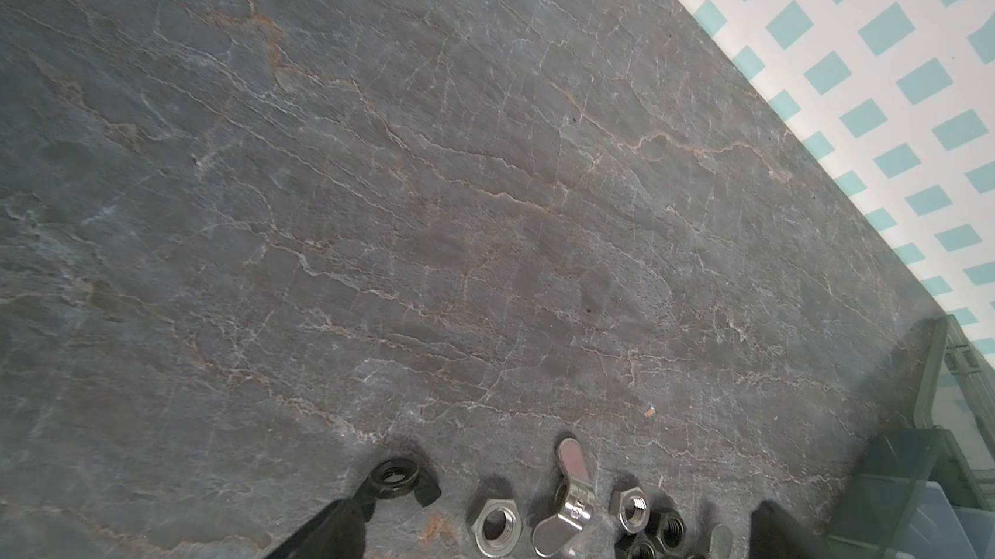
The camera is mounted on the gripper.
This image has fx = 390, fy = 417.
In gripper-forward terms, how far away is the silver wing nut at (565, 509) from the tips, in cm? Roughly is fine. That'd be 7 cm.
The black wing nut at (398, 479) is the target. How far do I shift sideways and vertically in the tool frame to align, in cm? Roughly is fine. To line the gripper up with the black wing nut at (398, 479) in its own frame, it should move 7 cm left and 6 cm down.
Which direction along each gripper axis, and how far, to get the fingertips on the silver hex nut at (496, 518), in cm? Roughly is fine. Go 3 cm left, 9 cm down and 7 cm forward.
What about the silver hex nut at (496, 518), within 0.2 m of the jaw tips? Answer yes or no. yes
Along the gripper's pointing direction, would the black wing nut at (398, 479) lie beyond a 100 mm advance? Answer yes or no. no
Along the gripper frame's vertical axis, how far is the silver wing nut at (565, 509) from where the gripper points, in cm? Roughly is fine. You'd move 9 cm down.
